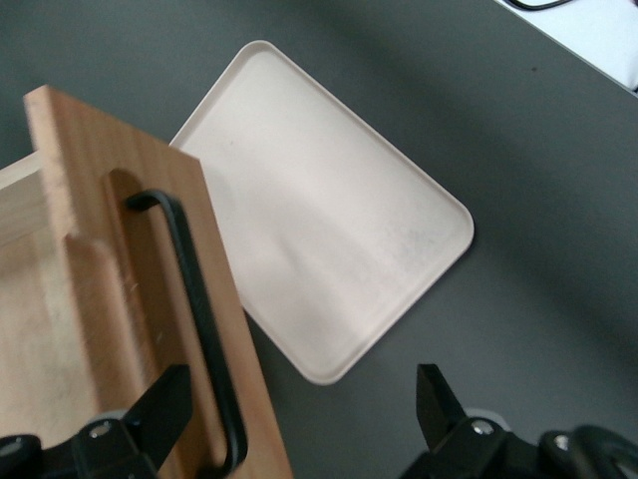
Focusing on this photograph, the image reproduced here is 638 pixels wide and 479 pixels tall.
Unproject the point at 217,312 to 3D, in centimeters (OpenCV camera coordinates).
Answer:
(-6.6, 4.5, 23.9)

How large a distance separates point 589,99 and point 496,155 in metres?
0.101

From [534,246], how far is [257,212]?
32.2cm

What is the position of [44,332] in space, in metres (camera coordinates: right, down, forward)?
(-0.228, 0.076, 0.310)

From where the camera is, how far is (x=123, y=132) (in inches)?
9.34

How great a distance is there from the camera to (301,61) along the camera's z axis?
1.583 feet

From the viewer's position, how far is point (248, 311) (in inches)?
19.32

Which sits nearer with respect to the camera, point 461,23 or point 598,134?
point 598,134

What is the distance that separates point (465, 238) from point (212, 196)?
0.323 meters

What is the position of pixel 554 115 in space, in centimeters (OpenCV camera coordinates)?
(23.9, -12.9, 39.5)

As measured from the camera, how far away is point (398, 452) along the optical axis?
43.0cm

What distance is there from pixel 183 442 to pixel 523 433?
14.53 inches

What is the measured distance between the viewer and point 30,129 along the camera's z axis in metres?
0.615

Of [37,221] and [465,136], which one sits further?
[465,136]

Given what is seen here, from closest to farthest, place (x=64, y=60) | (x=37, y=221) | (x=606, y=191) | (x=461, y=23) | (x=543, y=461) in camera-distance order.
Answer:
(x=543, y=461) < (x=37, y=221) < (x=606, y=191) < (x=461, y=23) < (x=64, y=60)

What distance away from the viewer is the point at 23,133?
0.626 m

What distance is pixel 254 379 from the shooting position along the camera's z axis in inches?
9.79

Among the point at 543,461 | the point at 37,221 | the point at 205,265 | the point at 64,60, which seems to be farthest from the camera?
the point at 64,60

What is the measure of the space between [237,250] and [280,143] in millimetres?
149

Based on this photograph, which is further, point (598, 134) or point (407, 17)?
point (407, 17)

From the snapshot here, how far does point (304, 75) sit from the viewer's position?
48.0 cm

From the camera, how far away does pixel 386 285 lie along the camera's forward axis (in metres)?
0.440

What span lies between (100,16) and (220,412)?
2.159 ft
